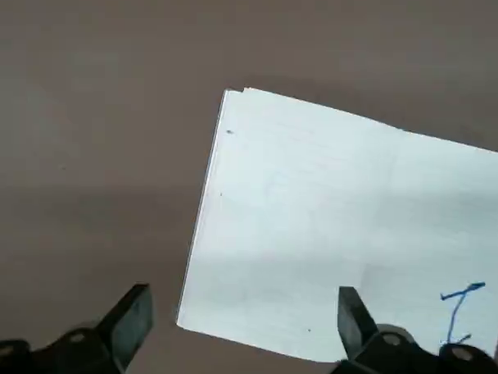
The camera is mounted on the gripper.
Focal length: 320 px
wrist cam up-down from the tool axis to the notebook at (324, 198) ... Up by 26 mm.
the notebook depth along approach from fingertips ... 120 mm.
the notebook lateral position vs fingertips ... Right by 58 mm.
